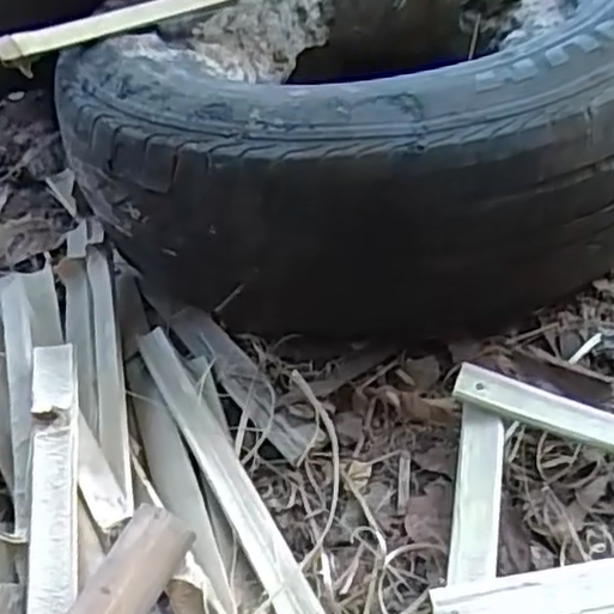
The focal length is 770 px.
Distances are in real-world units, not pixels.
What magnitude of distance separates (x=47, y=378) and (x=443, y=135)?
1.053 ft

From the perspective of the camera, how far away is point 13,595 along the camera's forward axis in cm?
46.6

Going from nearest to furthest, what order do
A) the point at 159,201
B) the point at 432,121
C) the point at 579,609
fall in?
the point at 579,609
the point at 432,121
the point at 159,201

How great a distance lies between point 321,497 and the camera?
1.768 feet

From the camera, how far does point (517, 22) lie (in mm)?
726

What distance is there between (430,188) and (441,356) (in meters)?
0.164

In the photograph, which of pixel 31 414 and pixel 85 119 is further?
pixel 85 119

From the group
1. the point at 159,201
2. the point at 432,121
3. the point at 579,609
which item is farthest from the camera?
the point at 159,201

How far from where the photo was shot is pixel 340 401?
582mm

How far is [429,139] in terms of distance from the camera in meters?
0.492

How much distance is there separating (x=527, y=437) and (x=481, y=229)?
15.1 cm

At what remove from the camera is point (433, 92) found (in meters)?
0.513

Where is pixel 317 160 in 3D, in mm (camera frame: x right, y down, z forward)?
(7, -93, 493)

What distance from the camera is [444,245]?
1.722 ft

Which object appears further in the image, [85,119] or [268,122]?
[85,119]

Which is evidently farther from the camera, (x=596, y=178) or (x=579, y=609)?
(x=596, y=178)

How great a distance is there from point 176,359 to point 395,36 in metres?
0.491

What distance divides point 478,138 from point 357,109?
81mm

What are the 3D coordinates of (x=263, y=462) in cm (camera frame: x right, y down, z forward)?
(-3.1, 11.3, 56.1)

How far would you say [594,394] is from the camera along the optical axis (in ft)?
1.742

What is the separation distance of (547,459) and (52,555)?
328mm

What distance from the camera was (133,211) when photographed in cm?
58.4

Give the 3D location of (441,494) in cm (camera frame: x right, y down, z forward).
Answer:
(9.0, 12.7, 51.8)
